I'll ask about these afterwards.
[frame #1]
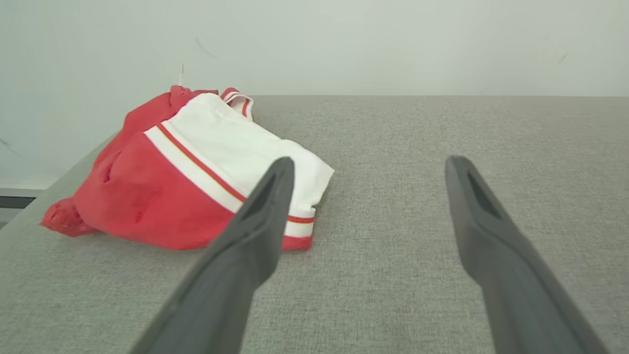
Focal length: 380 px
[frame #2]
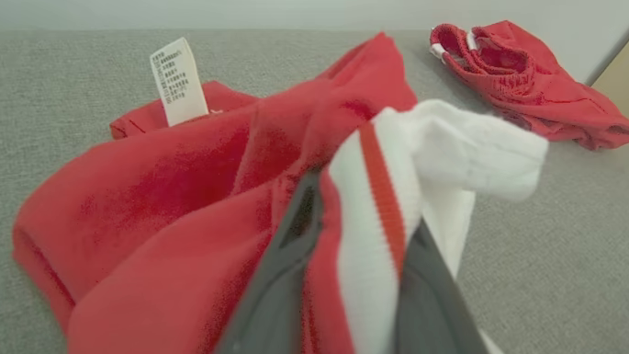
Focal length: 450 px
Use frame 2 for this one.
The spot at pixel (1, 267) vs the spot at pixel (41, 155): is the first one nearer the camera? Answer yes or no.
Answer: Yes
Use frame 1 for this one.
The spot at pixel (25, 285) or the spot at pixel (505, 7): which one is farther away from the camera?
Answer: The spot at pixel (505, 7)
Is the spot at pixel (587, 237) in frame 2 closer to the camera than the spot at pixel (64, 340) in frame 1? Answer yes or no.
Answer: No
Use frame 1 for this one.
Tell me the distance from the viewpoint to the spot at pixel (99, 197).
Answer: About 9.9 in
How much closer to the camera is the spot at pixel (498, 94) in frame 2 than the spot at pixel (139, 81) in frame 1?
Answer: 13.3 in
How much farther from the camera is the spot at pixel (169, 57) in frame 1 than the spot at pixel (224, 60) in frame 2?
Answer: 13.6 in
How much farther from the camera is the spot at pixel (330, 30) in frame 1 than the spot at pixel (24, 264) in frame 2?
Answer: 16.7 in
